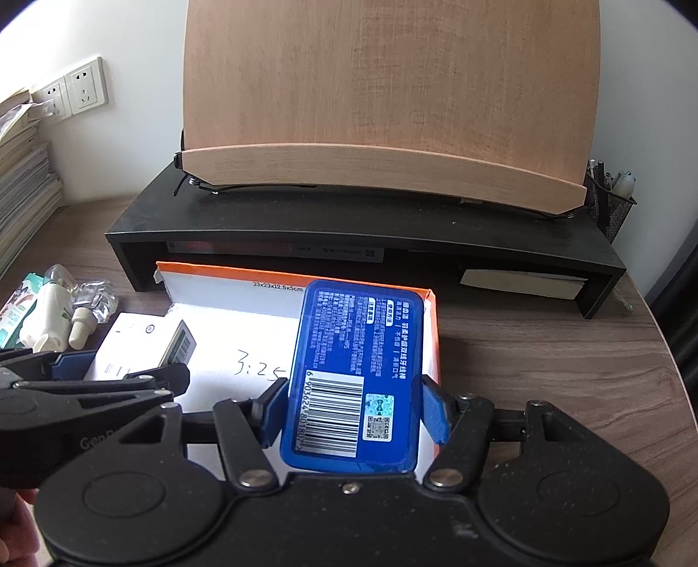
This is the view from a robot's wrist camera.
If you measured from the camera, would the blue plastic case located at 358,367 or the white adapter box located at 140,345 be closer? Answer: blue plastic case
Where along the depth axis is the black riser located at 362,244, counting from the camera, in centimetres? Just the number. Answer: 24
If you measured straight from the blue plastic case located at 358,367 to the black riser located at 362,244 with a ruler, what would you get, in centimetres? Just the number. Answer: 13
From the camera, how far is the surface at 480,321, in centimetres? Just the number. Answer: 28
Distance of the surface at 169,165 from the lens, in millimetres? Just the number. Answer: 317
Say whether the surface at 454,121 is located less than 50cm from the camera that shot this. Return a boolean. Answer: true
